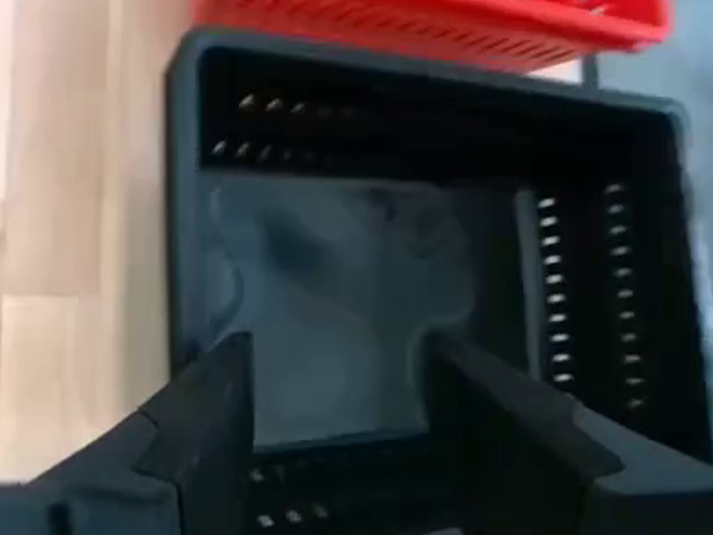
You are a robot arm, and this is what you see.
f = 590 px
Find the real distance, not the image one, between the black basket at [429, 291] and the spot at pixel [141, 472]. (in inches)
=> Approximately 11.2 in.
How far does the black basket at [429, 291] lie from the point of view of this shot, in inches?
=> Approximately 13.3 in.
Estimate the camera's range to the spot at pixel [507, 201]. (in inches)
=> Approximately 14.5 in.
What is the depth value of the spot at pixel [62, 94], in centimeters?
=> Approximately 29.1 cm.
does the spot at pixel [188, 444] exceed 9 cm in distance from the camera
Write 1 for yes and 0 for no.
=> 0
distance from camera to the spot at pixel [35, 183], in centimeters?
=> Approximately 28.0 cm.
